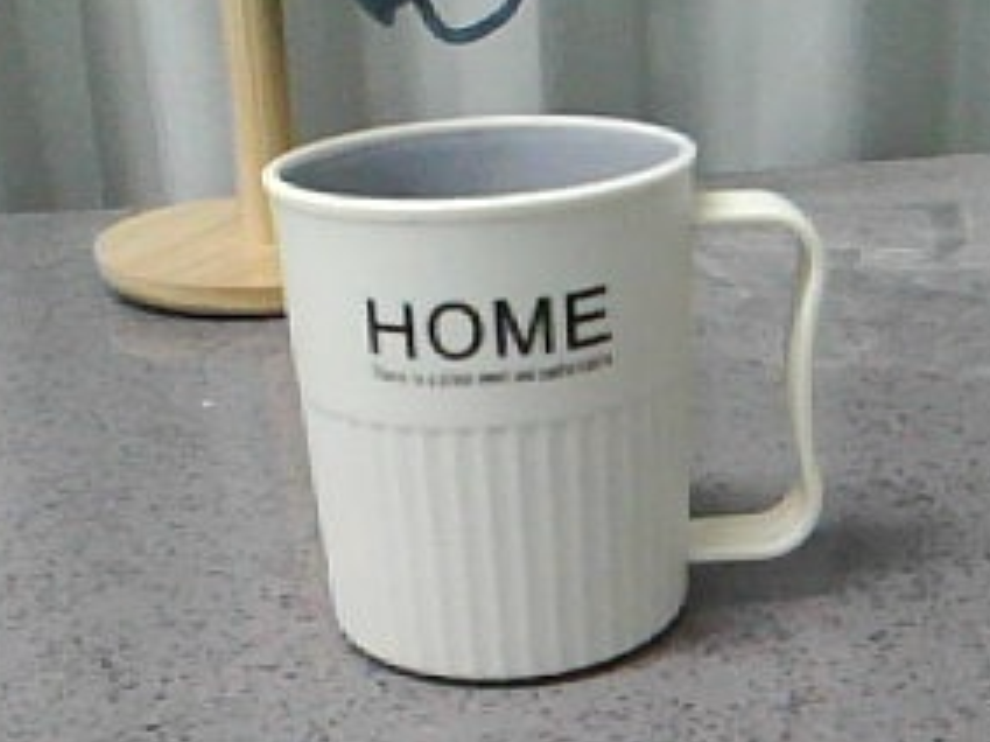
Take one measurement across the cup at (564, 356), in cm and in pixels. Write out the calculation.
Actual size ≈ 11.9 cm
Edge pixels: (530, 117), (608, 664)
Size in pixels = √((608 − 530)² + (664 − 117)²) = 553 px
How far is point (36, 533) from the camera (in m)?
0.42
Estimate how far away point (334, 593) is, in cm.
36.0
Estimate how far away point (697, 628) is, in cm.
36.2
